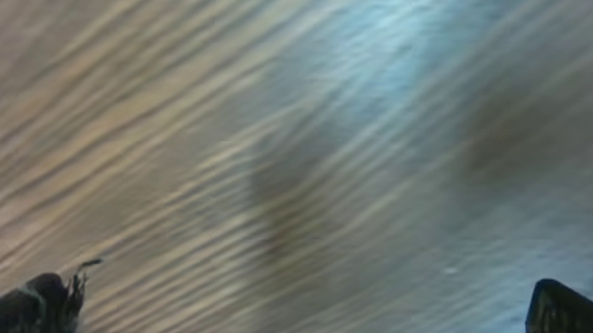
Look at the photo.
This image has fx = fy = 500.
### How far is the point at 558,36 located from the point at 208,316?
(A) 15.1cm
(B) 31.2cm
A

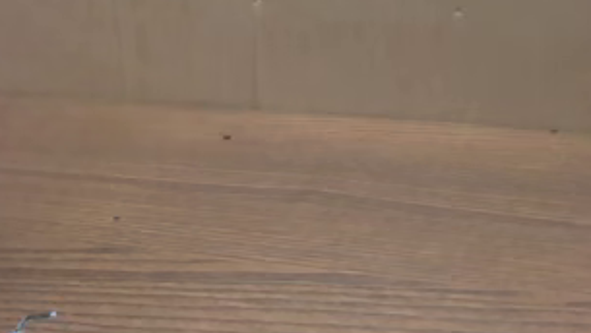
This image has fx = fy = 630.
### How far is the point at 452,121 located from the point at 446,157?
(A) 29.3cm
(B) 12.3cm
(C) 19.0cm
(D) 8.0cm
D

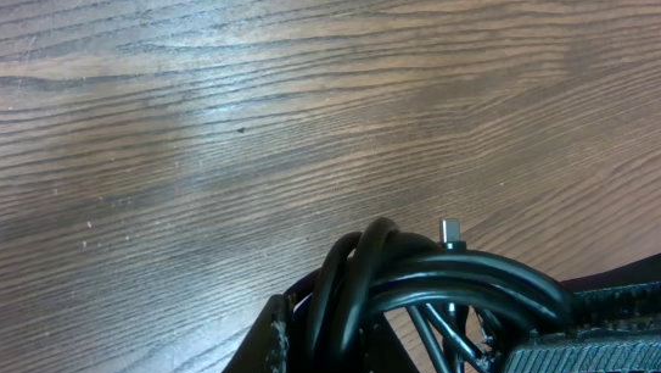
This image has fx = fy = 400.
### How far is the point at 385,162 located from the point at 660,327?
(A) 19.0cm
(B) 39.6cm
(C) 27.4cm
A

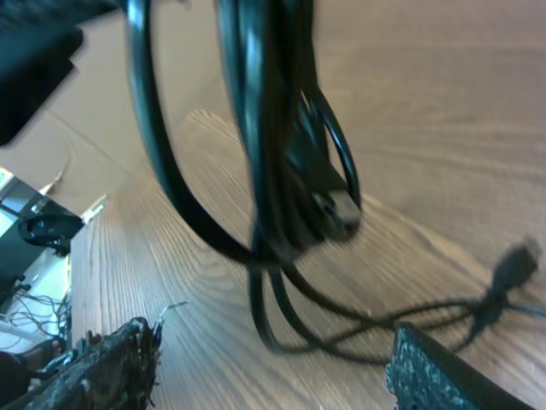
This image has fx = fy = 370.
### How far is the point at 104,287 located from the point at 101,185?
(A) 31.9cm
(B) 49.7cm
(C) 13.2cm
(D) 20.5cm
A

